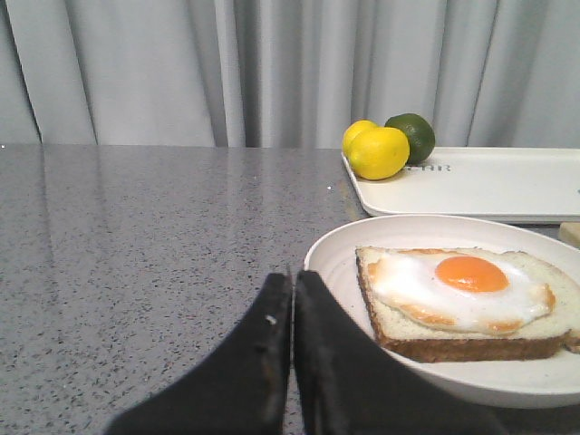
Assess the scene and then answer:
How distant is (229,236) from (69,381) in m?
0.18

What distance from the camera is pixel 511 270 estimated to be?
0.957 feet

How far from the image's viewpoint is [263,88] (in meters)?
0.70

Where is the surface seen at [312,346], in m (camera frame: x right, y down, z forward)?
(0.004, 0.029, 0.086)

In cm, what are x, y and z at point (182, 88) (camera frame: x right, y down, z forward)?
(-16.5, -16.6, 68.0)

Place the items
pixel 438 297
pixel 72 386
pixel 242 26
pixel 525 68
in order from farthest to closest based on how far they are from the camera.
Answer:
pixel 525 68 > pixel 242 26 > pixel 438 297 > pixel 72 386

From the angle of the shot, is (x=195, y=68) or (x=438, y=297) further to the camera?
(x=195, y=68)

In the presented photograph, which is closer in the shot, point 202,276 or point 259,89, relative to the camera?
point 202,276

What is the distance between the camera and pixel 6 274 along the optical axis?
332 mm

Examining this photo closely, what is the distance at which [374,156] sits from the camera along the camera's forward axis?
509 millimetres

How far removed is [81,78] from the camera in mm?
685

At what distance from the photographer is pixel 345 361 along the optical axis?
0.07m

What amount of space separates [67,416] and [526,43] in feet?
2.48

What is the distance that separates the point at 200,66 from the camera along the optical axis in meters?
0.69

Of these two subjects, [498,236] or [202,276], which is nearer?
[202,276]

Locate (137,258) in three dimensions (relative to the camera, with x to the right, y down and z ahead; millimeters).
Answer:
(-121, 48, 352)

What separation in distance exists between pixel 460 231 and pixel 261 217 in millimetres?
182

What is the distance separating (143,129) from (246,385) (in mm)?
693

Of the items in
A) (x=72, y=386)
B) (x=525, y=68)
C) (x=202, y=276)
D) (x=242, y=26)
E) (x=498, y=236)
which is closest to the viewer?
(x=72, y=386)

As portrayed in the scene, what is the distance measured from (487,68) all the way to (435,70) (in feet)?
0.27

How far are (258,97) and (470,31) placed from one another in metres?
0.33

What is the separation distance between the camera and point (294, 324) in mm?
107

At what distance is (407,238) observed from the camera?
1.189 ft
